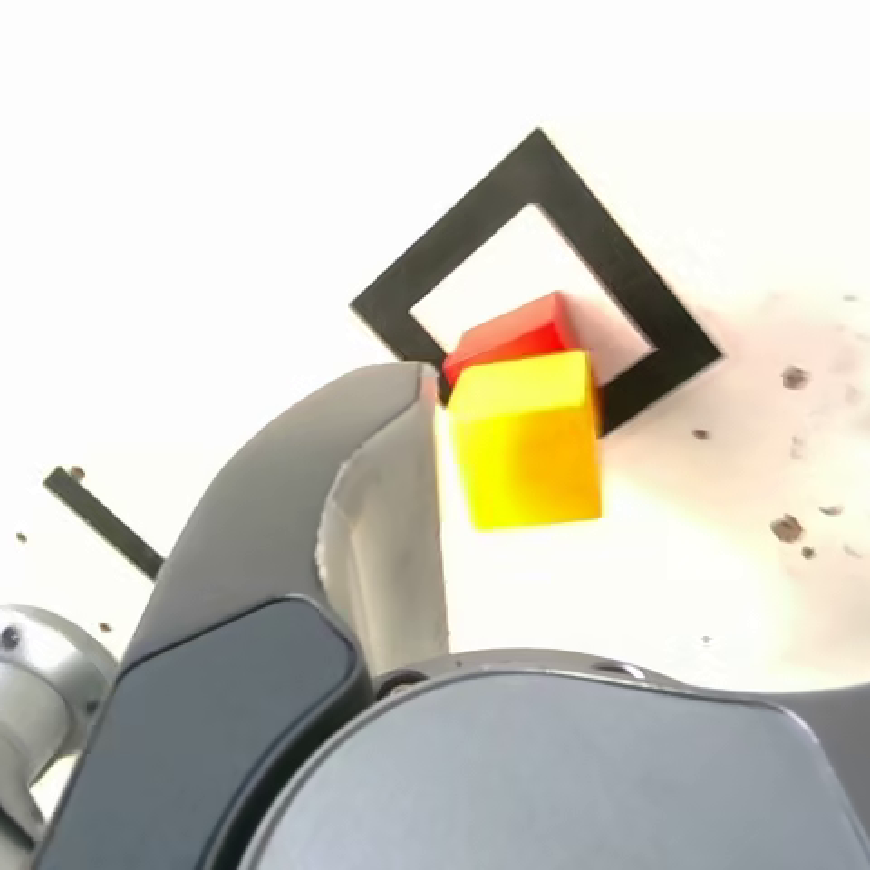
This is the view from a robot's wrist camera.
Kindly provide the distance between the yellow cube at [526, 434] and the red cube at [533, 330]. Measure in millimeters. around 44mm
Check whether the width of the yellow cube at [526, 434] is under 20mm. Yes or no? no
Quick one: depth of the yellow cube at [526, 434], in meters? around 0.200m
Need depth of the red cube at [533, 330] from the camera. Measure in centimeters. around 22.8cm
